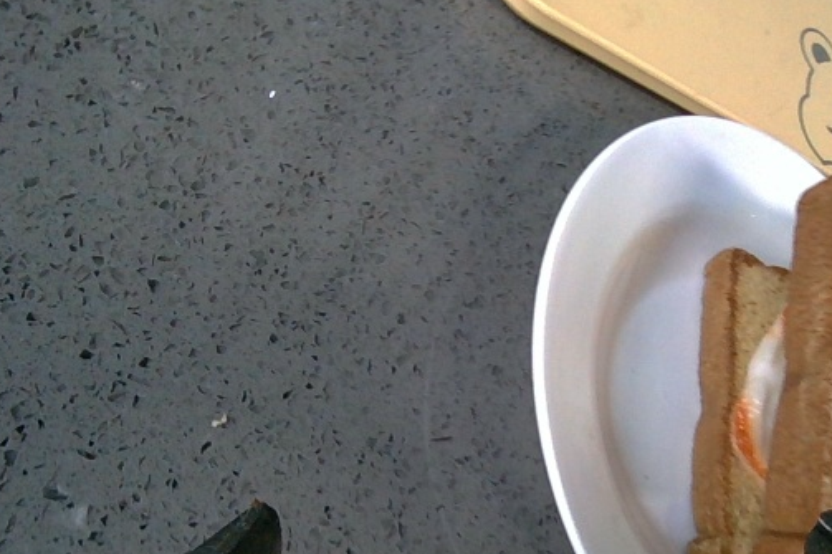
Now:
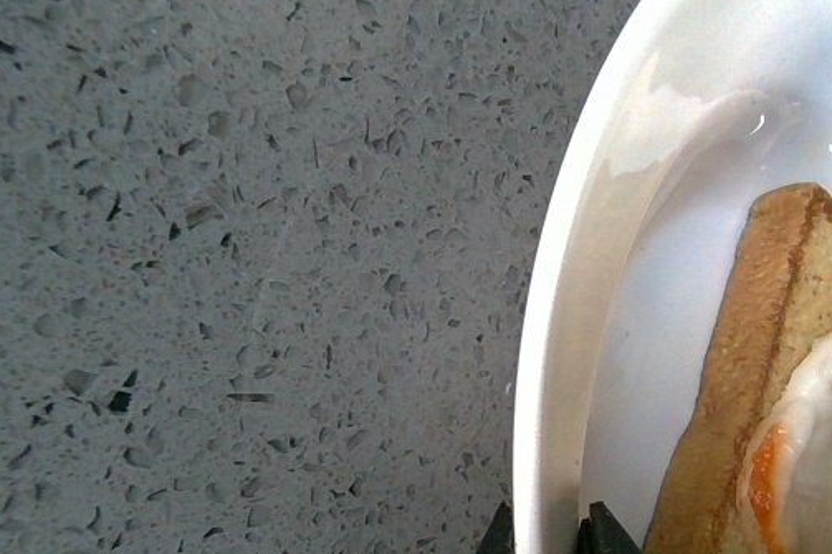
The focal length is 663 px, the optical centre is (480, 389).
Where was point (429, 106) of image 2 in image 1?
[488, 279]
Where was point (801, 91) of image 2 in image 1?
[702, 202]
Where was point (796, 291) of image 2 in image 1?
[739, 315]
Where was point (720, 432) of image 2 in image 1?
[714, 414]
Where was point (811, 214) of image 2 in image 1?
[734, 266]
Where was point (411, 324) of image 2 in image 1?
[507, 390]
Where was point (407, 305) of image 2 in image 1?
[503, 380]
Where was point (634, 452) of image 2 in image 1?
[664, 438]
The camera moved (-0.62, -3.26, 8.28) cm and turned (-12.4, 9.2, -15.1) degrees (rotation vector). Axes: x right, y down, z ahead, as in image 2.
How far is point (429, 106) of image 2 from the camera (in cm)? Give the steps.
Same point in image 1: (488, 279)
Lens distortion: small
Corrected for the turn = (488, 279) rotated by (12.4, -9.2, 15.1) degrees = (429, 115)
Parallax in y = 115 − 106 = 9 px, too small to triangulate
Depth ≈ 10.3 cm
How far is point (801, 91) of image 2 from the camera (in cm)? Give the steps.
Same point in image 1: (702, 202)
Lens distortion: small
Corrected for the turn = (702, 202) rotated by (12.4, -9.2, 15.1) degrees = (663, 104)
Parallax in x = 663 − 801 = -138 px
Pixels from centre = 663 − 480 = 183 px
Depth = (focal length × move right − pixels from centre × move ahead) / parallax = (663 × (-0.62) − 183 × 8.28) / (-138) = (-411.06 − 1515.24) / (-138) = -1926.3 / (-138) = 14.0 cm
